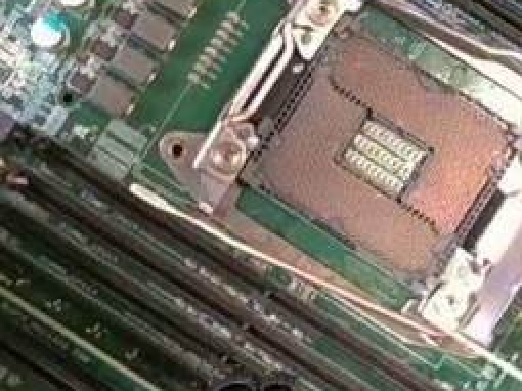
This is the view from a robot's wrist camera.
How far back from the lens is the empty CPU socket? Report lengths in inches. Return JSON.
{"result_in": 8.4}
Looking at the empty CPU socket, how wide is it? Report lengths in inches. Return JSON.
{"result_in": 2.2}
